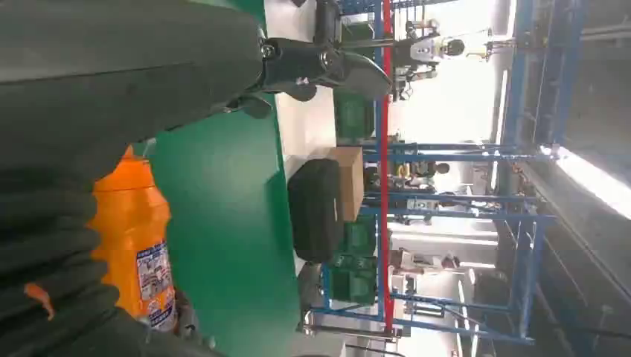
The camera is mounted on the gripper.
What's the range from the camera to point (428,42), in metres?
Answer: approximately 2.883 metres
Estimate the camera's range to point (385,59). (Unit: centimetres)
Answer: approximately 203.9 centimetres
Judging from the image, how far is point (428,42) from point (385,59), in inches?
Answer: approximately 44.4 inches
